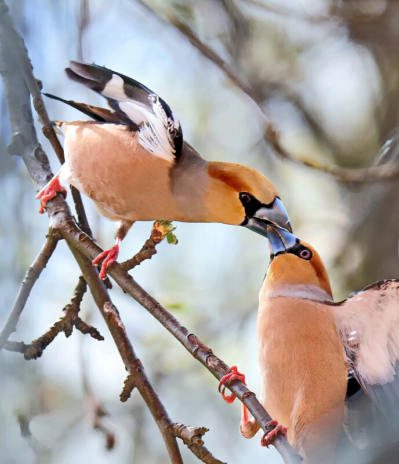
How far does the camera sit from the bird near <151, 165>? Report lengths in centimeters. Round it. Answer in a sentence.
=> From the viewpoint of this photo, the bird near <151, 165> is 38 centimeters away.
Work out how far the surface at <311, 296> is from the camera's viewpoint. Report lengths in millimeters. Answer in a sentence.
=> Seen from the camera, the surface at <311, 296> lies at a depth of 369 millimeters.
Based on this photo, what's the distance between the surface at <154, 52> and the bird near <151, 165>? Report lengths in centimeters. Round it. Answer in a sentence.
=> The actual distance between the surface at <154, 52> and the bird near <151, 165> is close to 9 centimeters.
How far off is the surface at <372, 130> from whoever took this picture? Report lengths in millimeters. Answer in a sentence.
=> The camera is separated from the surface at <372, 130> by 414 millimeters.
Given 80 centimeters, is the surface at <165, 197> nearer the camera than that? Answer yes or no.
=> yes
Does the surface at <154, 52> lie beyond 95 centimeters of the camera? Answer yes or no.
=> no
